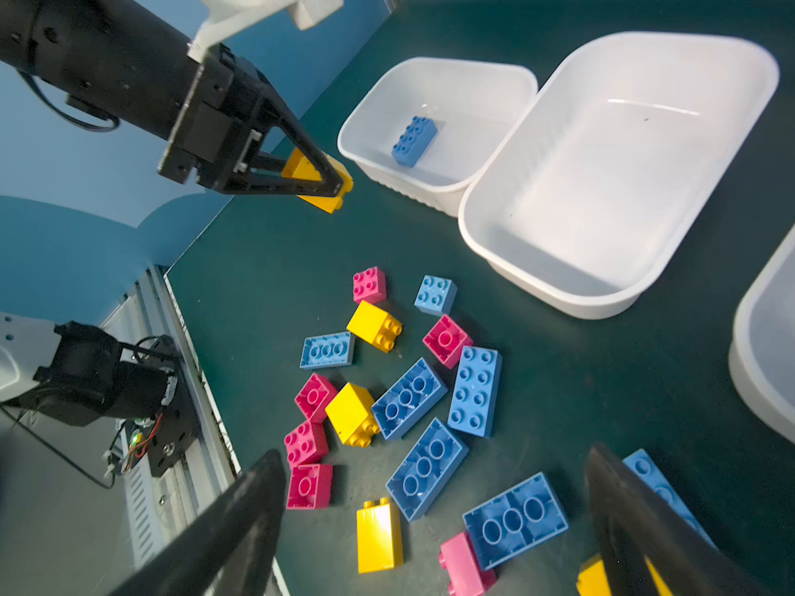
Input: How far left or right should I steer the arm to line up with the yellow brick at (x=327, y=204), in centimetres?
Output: left 7.7
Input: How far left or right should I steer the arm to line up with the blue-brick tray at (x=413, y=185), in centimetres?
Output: left 1.1
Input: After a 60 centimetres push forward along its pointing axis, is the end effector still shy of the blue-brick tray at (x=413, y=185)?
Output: No
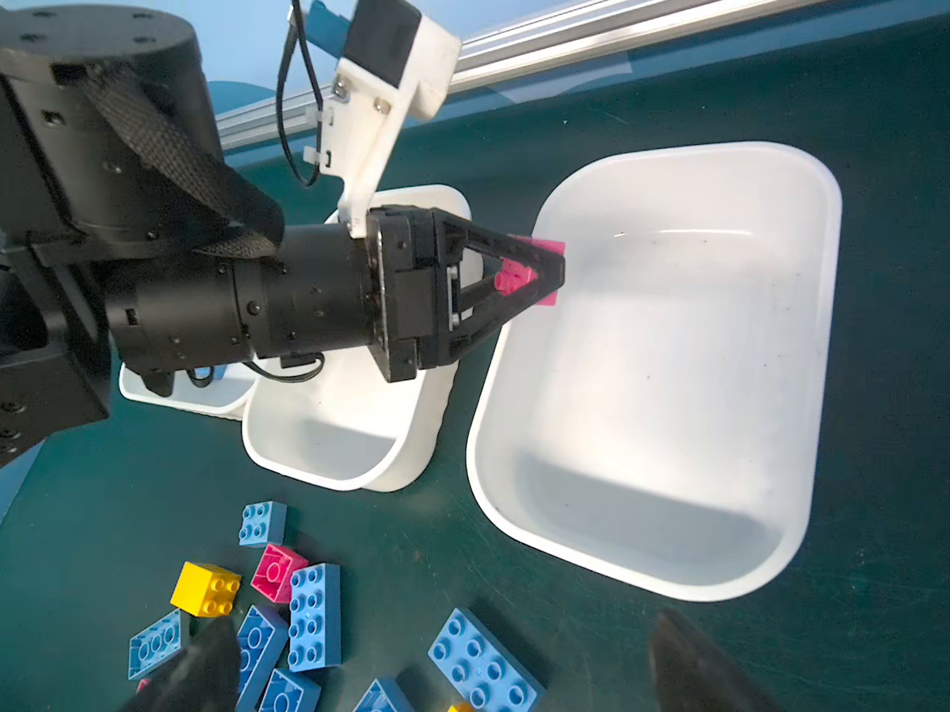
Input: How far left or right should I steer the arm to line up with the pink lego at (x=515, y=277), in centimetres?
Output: right 4.3
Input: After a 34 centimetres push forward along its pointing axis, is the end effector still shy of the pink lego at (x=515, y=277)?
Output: No
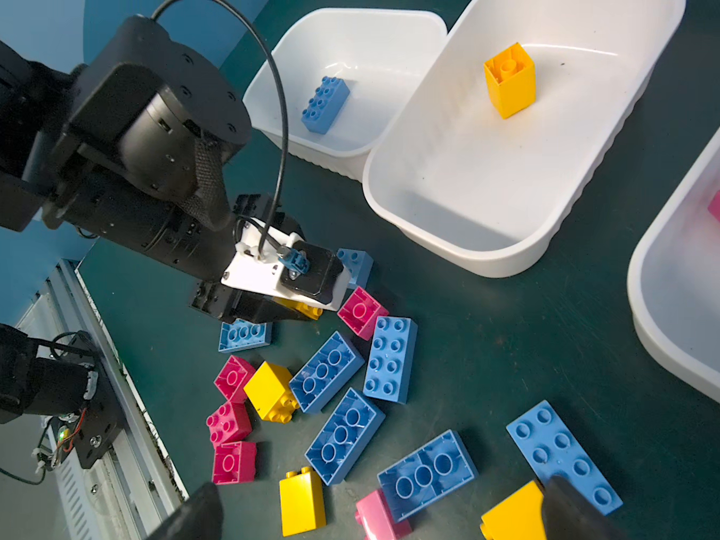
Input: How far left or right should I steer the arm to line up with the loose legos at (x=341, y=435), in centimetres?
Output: left 2.4
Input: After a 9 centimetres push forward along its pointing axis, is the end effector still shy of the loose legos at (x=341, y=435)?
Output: Yes
